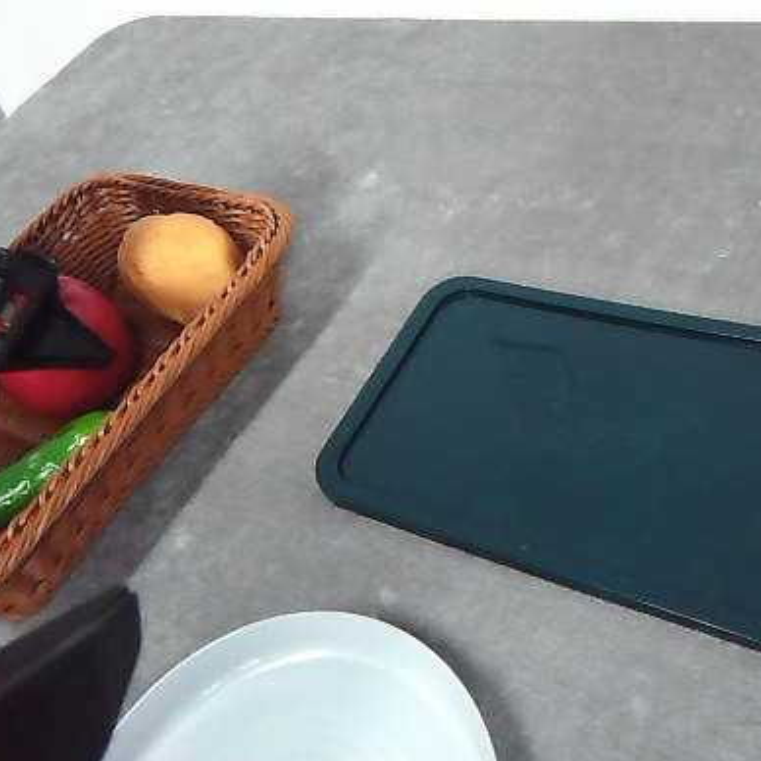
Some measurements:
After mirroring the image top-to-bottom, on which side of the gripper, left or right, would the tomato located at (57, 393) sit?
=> Left.
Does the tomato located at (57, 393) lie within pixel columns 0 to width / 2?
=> Yes.
